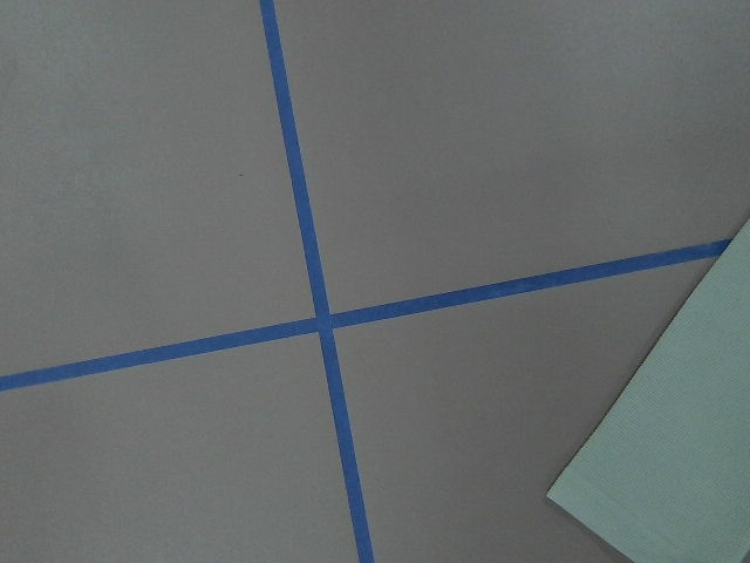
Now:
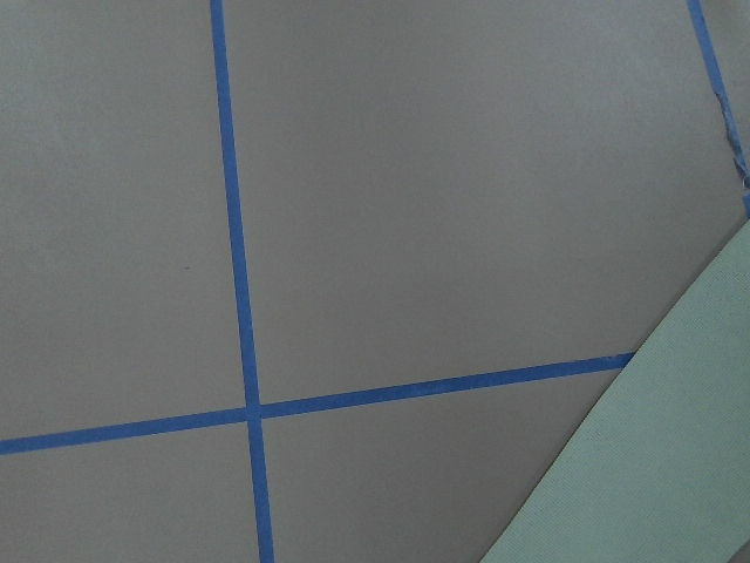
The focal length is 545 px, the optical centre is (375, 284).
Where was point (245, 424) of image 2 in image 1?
[316, 334]
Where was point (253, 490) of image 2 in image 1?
[331, 401]
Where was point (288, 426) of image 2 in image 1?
[362, 335]
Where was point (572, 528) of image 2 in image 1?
[668, 425]
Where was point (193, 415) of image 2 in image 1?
[262, 329]
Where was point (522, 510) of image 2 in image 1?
[614, 409]
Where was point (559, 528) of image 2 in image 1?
[654, 425]
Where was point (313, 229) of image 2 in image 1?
[373, 124]
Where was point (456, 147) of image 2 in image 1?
[525, 22]
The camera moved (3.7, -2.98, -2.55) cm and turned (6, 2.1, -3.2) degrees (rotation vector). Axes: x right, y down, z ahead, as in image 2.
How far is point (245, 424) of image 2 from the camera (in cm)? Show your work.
Same point in image 1: (316, 334)
Lens distortion: small
Corrected for the turn = (316, 334) rotated by (-6, -2.1, 3.2) degrees = (290, 389)
Parallax in x = 290 - 245 = 45 px
Pixels from centre = 290 - 375 = -85 px
Depth = (focal length × move right - pixels from centre × move ahead) / parallax = (545 × 3.7 - (-85) × (-2.55)) / 45 = (2016.5 - 216.75) / 45 = 1799.75 / 45 = 40.0 cm
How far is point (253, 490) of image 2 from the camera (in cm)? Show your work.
Same point in image 1: (331, 401)
Lens distortion: small
Corrected for the turn = (331, 401) rotated by (-6, -2.1, 3.2) degrees = (301, 460)
Parallax in x = 301 - 253 = 48 px
Pixels from centre = 301 - 375 = -74 px
Depth = (focal length × move right - pixels from centre × move ahead) / parallax = (545 × 3.7 - (-74) × (-2.55)) / 48 = (2016.5 - 188.7) / 48 = 1827.8 / 48 = 38.1 cm
